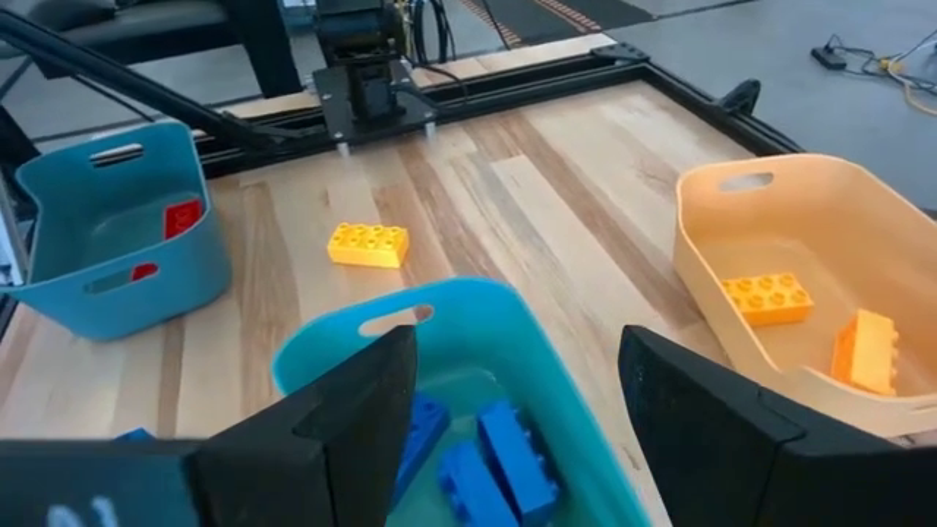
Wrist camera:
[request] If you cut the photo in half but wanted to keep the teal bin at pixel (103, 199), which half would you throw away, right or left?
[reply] right
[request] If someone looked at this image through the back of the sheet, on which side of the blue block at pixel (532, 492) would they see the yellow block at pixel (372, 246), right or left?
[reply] right
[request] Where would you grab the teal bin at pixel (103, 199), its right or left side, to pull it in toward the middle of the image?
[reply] right
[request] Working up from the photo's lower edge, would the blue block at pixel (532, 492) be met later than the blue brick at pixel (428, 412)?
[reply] no
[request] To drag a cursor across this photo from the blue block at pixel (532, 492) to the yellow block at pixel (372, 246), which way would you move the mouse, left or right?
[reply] left
